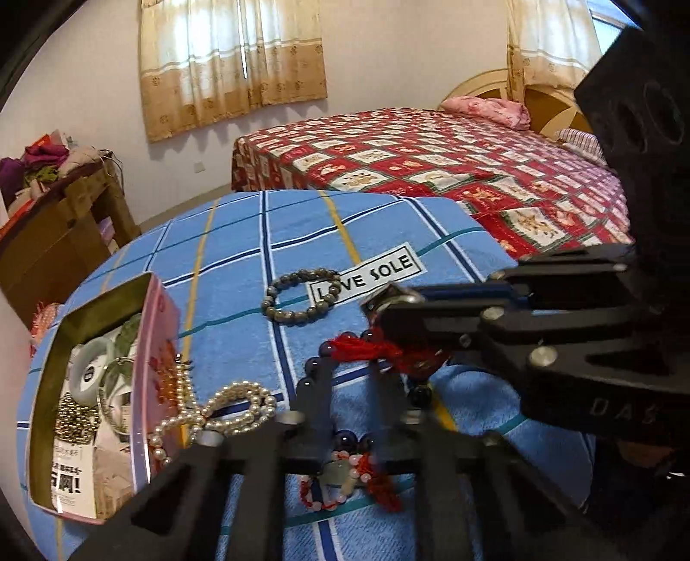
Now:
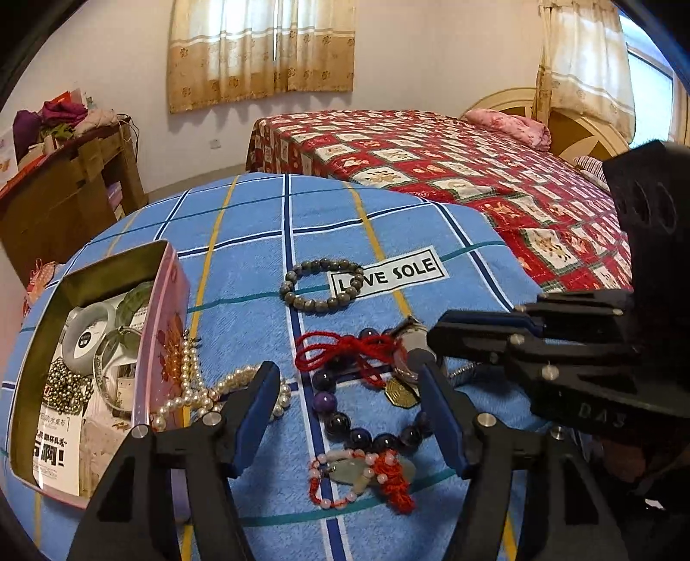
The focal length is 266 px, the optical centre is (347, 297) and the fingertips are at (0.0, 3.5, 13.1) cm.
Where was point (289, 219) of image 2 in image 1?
[267, 235]
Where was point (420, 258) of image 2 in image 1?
[396, 256]
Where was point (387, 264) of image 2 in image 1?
[364, 267]
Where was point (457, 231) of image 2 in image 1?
[431, 223]
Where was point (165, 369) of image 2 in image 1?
[161, 392]
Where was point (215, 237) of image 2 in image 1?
[199, 262]
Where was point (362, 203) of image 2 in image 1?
[336, 209]
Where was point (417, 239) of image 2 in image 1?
[392, 238]
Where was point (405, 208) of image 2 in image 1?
[379, 208]
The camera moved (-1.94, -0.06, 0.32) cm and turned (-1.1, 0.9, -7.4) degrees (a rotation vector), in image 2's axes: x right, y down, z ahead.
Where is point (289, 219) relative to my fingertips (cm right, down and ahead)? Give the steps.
Match in image 1: (267, 235)
Lens distortion: small
With the camera's turn undone = (267, 235) rotated by (1.1, -0.9, 7.4) degrees = (271, 219)
Shift in x = 271 - 289 = -18 px
Pixels from centre = 271 - 347 = -76 px
Depth = (focal length · move right - pixels from centre · move ahead) / shift = (266 · (-1.94) - (-76) · 0.32) / (-18) = (-516.04 - (-24.32)) / (-18) = -491.72 / (-18) = 27.3 cm
Right of the camera ≈ -6.3 cm
Down from the camera ≈ -8.4 cm
Offset = (right, down, depth) - fingertips = (-6.3, -8.4, 27.3) - (0.0, 3.5, 13.1) = (-6.3, -11.9, 14.2) cm
If I closed now, would that point be between the fingertips? no
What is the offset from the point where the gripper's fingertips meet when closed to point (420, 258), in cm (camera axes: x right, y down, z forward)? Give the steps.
Match in image 1: (396, 256)
Lens distortion: small
With the camera's turn undone = (396, 256) rotated by (1.1, -0.9, 7.4) degrees = (397, 257)
Shift in x = 397 - 420 = -23 px
Pixels from centre = 397 - 347 = 50 px
Depth = (focal length · move right - pixels from centre · move ahead) / shift = (266 · (-1.94) - 50 · 0.32) / (-23) = (-516.04 - 16) / (-23) = -532.04 / (-23) = 23.1 cm
Right of the camera ≈ 6.5 cm
Down from the camera ≈ -3.5 cm
Offset = (right, down, depth) - fingertips = (6.5, -3.5, 23.1) - (0.0, 3.5, 13.1) = (6.5, -7.0, 10.0) cm
If I closed now, would that point be between the fingertips? no
